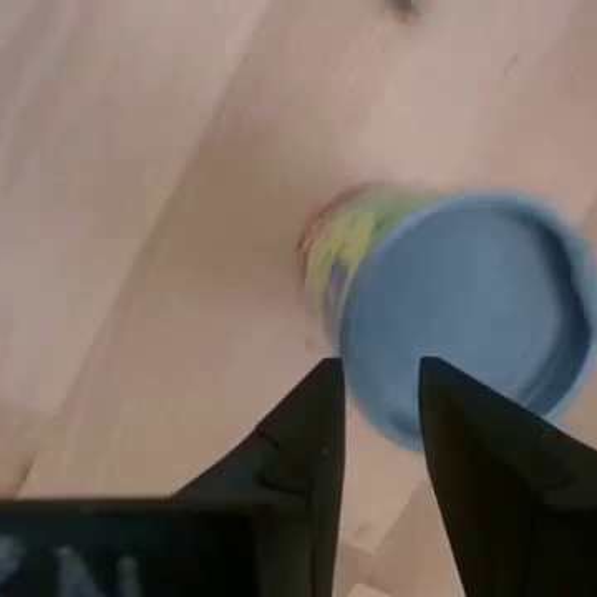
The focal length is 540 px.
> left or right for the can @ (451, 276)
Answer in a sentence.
From the hand's current position, the can @ (451, 276) is to the right.
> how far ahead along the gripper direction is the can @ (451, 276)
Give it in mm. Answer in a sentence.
The axial distance from the jaws to the can @ (451, 276) is 33 millimetres.
